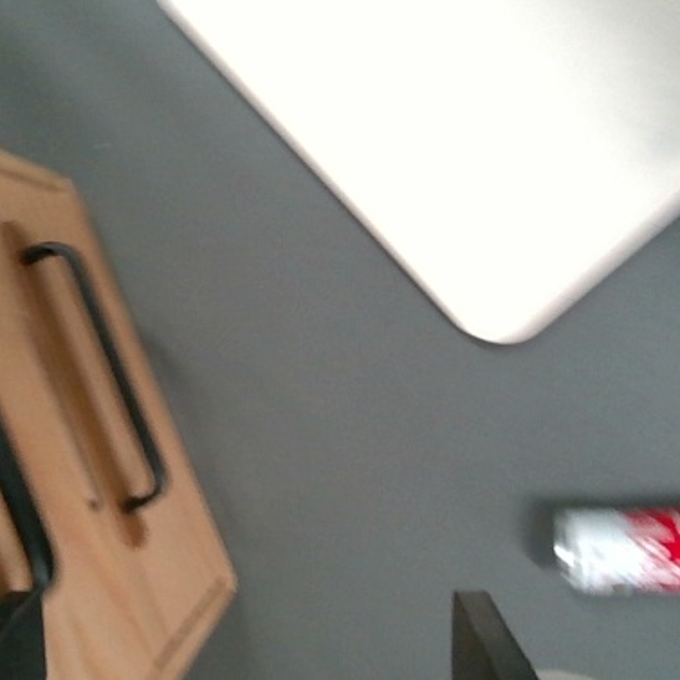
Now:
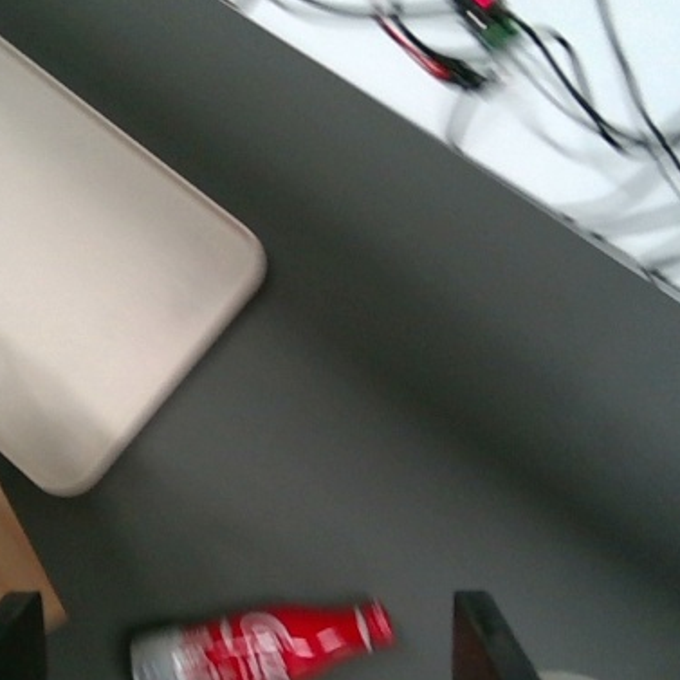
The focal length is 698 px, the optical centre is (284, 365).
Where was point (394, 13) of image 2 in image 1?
out of view
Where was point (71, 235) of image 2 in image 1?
[538, 31]
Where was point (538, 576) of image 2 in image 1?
out of view
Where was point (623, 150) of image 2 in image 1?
out of view
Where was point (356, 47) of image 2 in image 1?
out of view
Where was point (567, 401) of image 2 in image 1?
out of view
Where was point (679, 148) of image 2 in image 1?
out of view
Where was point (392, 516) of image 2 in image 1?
out of view
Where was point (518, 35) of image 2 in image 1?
out of view
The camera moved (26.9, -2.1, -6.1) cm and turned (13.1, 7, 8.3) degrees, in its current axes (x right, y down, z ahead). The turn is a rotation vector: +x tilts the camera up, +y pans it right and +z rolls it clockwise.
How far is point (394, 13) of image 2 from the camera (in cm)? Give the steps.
Same point in image 1: out of view, so can't triangulate
Depth ≈ 59.7 cm
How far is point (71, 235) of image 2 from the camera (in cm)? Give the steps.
Same point in image 1: (538, 31)
Lens distortion: small
Corrected for the turn = (538, 31) rotated by (-13.1, -7, -8.3) degrees = (395, 194)
Parallax in x = 395 − 71 = 324 px
Pixels from centre = 395 − 284 = 111 px
Depth = (focal length × move right − pixels from centre × move ahead) ÷ parallax = (698 × 26.9 − 111 × (-6.1)) ÷ 324 = (18776.2 − (-677.1)) ÷ 324 = 19453.3 ÷ 324 = 60.0 cm
